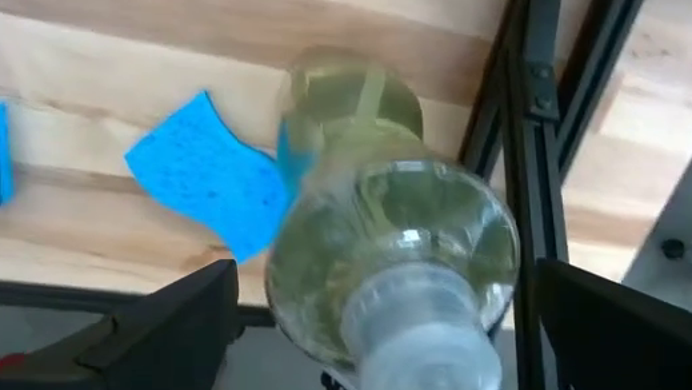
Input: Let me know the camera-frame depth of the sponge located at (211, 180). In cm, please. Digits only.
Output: 28.1
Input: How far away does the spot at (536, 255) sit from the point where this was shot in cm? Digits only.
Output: 19.4
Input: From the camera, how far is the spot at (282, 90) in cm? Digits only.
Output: 26.8
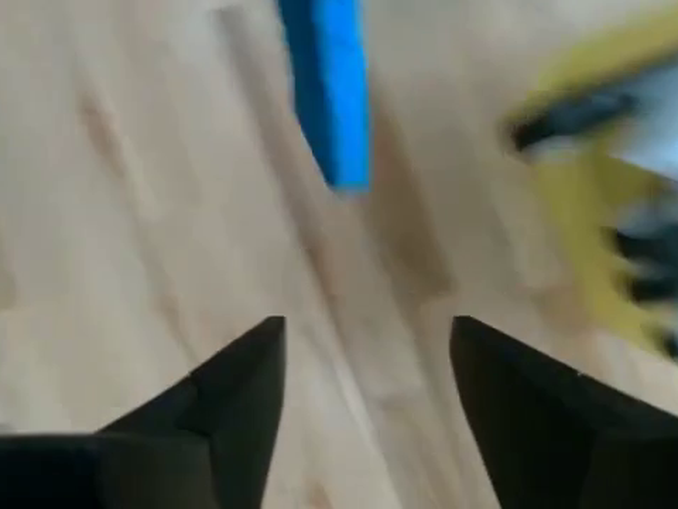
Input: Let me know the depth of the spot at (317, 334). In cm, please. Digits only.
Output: 30.2
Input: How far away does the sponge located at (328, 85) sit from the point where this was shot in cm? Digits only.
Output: 12.9
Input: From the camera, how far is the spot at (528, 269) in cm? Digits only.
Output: 30.6
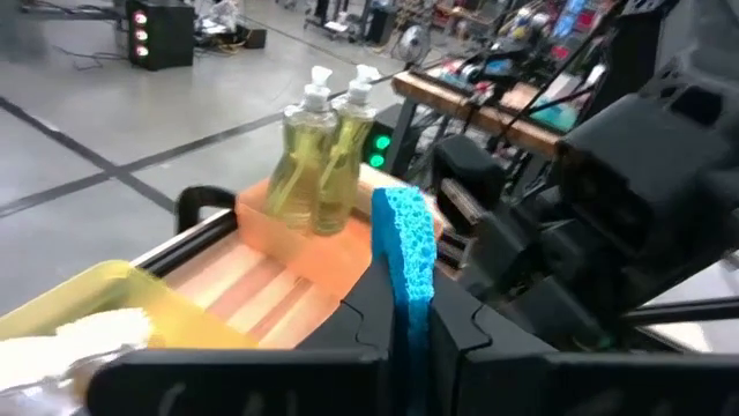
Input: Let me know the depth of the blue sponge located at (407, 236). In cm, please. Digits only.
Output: 8.9
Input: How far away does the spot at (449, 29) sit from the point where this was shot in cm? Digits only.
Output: 455.1
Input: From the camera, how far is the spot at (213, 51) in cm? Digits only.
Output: 378.7
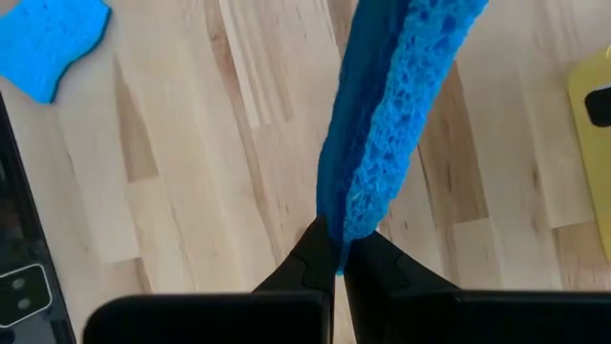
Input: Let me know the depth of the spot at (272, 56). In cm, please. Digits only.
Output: 25.9
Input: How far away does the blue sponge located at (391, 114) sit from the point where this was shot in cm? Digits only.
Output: 6.8
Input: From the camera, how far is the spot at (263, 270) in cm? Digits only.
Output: 27.7
